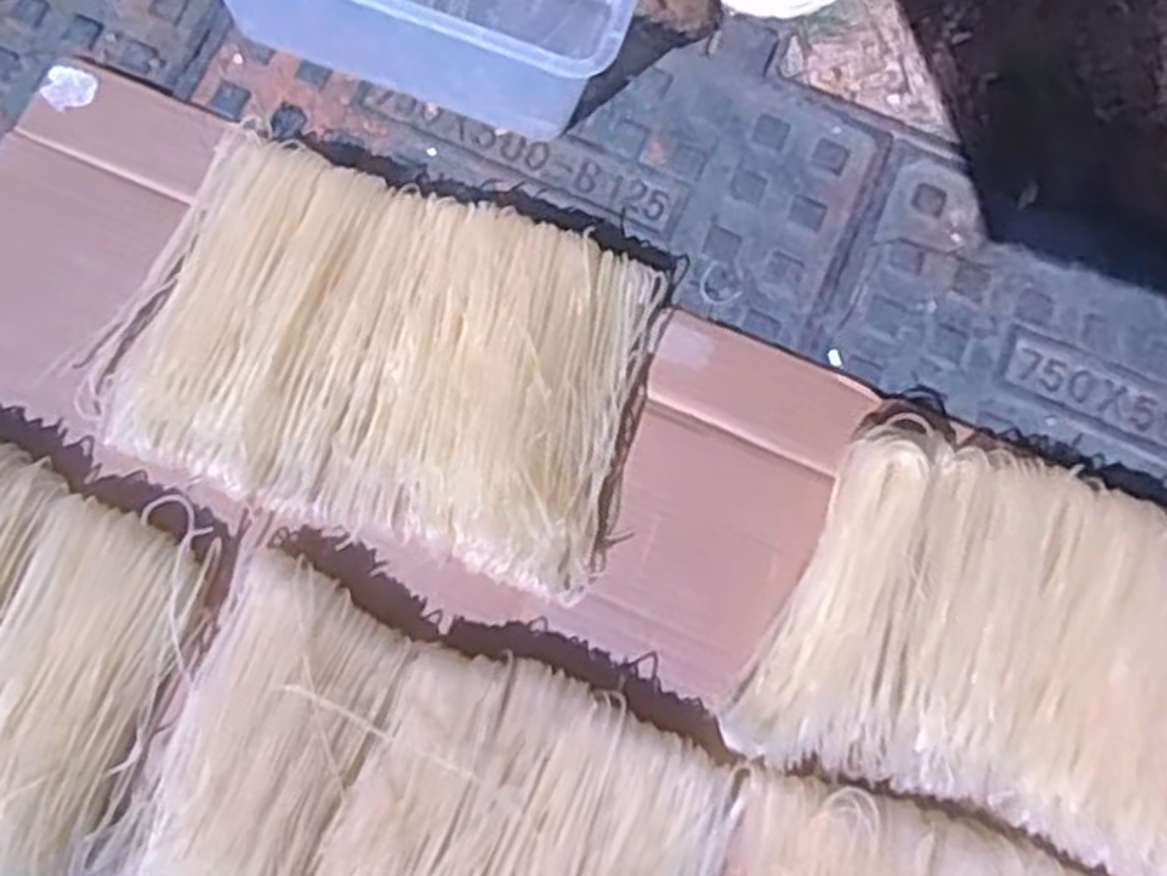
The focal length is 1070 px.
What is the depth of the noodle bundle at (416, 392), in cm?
72.9
